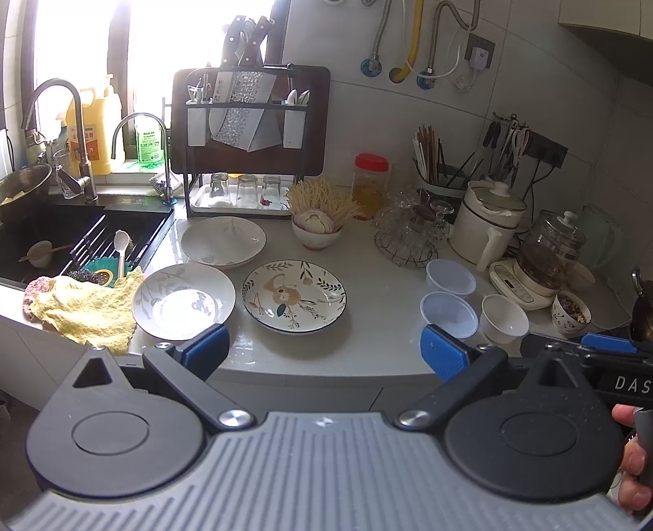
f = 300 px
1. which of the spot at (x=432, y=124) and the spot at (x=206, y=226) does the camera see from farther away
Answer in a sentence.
The spot at (x=432, y=124) lies farther out.
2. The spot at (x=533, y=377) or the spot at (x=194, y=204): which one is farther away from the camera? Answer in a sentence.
It would be the spot at (x=194, y=204).
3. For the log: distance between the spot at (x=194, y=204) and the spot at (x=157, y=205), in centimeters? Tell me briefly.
roughly 12.8 cm
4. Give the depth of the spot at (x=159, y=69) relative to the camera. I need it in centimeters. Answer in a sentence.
Its depth is about 72.6 cm.
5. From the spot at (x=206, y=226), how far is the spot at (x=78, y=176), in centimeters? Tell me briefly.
About 49.7 cm.
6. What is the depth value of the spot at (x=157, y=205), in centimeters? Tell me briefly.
Roughly 76.5 cm.
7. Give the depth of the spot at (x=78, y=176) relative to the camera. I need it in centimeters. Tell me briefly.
Close to 66.9 cm.
